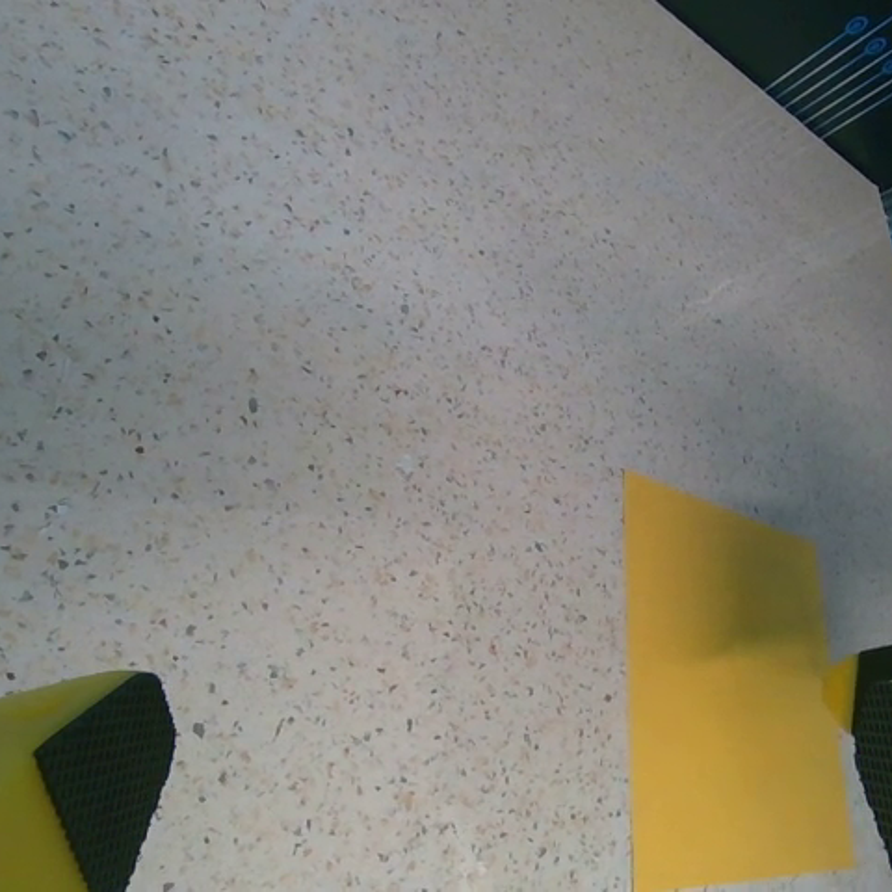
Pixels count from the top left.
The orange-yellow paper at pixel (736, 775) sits 0.323 metres from the gripper's fingertips.
